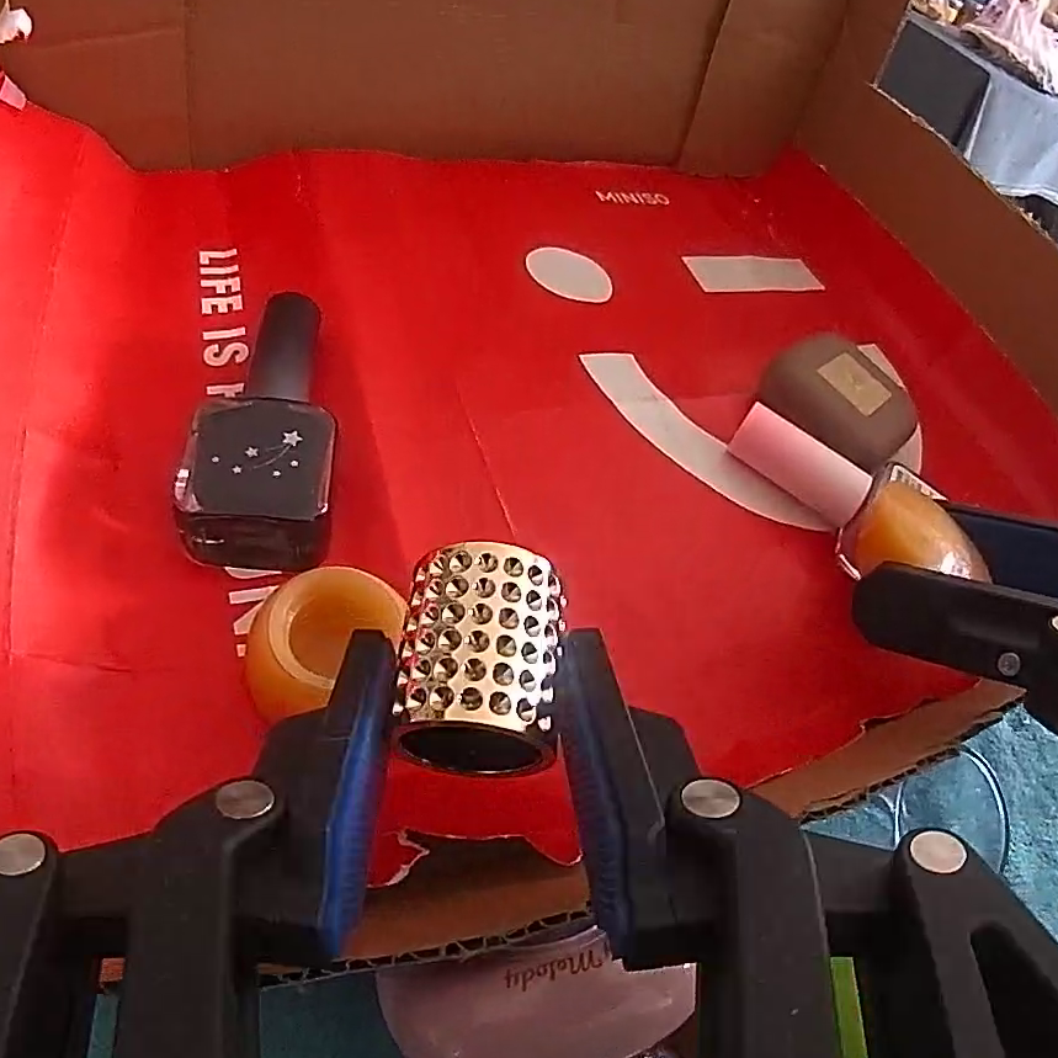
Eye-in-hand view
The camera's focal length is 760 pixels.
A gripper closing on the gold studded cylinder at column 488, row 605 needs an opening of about 2.3 centimeters.
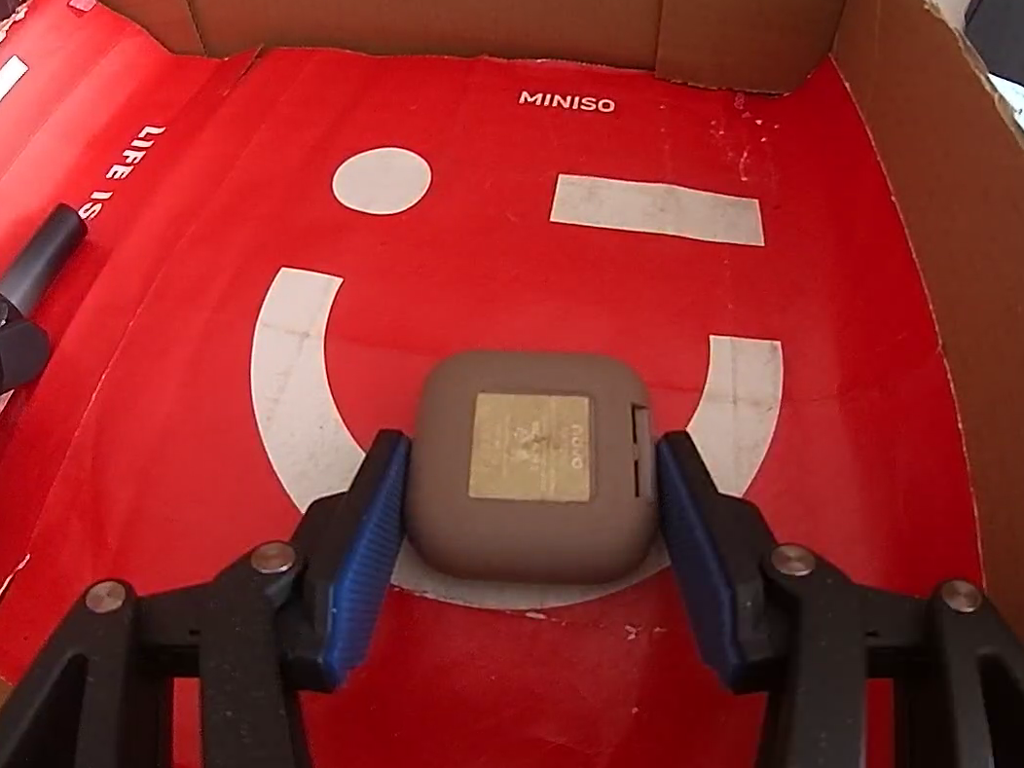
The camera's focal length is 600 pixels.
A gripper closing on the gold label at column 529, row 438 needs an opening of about 2.2 centimeters.
